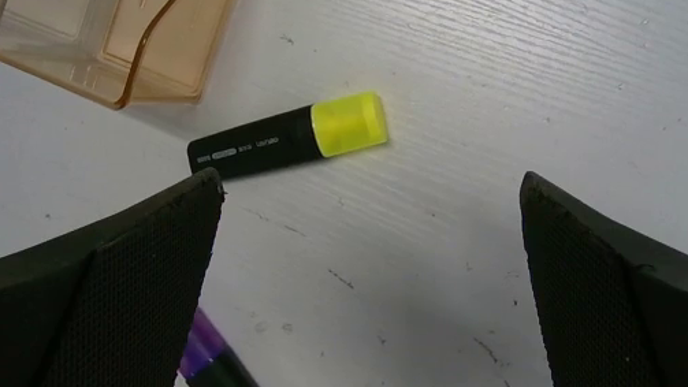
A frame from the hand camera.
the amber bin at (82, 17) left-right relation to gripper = left
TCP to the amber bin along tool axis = 155 mm
